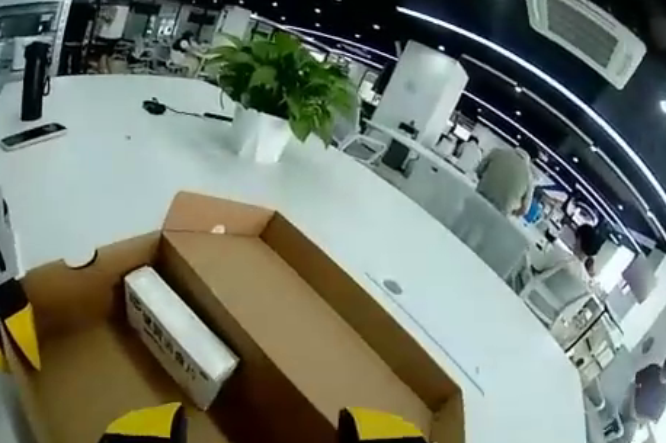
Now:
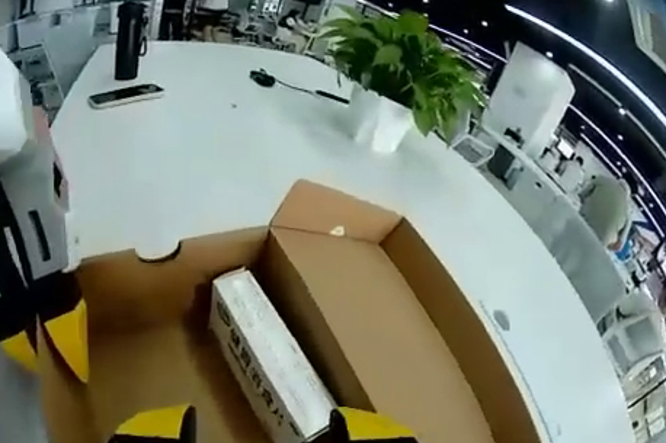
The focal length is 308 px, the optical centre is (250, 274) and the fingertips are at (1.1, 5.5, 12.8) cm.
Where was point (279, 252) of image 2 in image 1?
[173, 250]
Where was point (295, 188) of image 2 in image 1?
[177, 198]
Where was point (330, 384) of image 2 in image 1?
[234, 349]
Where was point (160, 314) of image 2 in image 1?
[87, 312]
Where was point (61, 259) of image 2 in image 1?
[13, 269]
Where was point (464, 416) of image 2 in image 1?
[366, 366]
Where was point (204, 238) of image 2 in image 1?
[113, 245]
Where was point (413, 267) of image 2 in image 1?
[293, 253]
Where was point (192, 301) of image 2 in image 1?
[111, 297]
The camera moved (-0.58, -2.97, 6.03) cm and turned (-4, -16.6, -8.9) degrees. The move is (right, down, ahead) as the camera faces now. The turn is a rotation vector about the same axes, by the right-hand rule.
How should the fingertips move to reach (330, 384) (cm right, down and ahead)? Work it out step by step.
In image 1: (234, 349)
Lens distortion: too large to triangulate
Depth by eye ≈ 16.5 cm
Right of the camera ≈ 4.6 cm
Down from the camera ≈ 6.3 cm
Offset = (right, down, depth) − fingertips = (4.6, 6.3, 16.5) − (1.1, 5.5, 12.8) = (3.5, 0.8, 3.7) cm
Would the fingertips close on that exact spot? no
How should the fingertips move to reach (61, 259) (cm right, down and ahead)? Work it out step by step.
In image 1: (13, 269)
Lens distortion: too large to triangulate
Depth by eye ≈ 13.5 cm
Right of the camera ≈ -9.6 cm
Down from the camera ≈ -0.8 cm
Offset = (right, down, depth) − fingertips = (-9.6, -0.8, 13.5) − (1.1, 5.5, 12.8) = (-10.7, -6.3, 0.7) cm
Would the fingertips close on that exact spot? no
